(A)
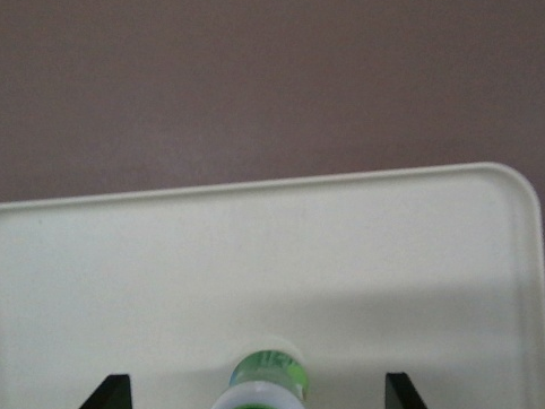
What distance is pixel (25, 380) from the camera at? 30.1 centimetres.
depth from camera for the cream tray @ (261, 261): 29.3 centimetres.
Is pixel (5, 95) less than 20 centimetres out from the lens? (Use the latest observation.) No.
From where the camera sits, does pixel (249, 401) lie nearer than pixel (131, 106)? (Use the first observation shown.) Yes.
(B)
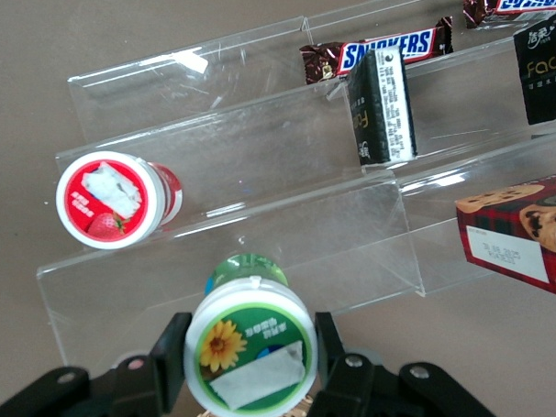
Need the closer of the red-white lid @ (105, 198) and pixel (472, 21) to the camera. The red-white lid @ (105, 198).
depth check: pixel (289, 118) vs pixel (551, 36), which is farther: Pixel (289, 118).
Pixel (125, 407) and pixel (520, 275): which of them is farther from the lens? Pixel (520, 275).
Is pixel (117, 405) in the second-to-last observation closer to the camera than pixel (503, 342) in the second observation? Yes.
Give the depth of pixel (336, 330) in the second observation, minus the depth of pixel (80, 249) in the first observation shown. -17.5 centimetres.
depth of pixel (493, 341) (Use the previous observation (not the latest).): 27.7 centimetres.
